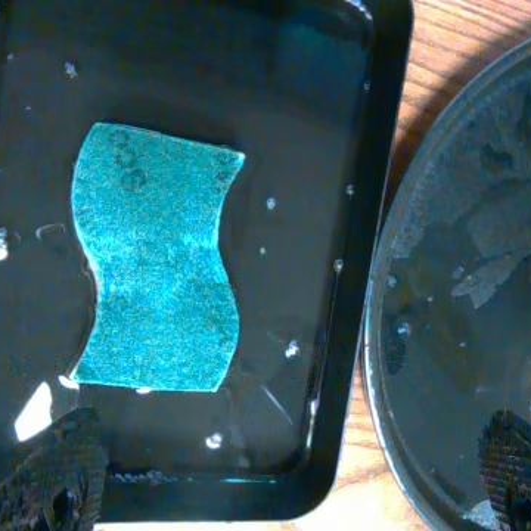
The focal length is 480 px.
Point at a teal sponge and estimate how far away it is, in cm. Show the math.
Location: (157, 258)
Edges: (152, 389), (158, 133)
Span in the image = sqrt((158 - 152)**2 + (389 - 133)**2) = 256 px
True span ~ 12.8 cm
Depth = focal length * true span / span in the image = 480 * 12.8 / 256 = 24.0 cm
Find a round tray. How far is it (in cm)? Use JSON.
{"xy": [466, 221], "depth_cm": 28.0}
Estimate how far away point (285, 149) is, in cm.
25.0
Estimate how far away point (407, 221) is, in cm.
26.5
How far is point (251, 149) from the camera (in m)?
0.245
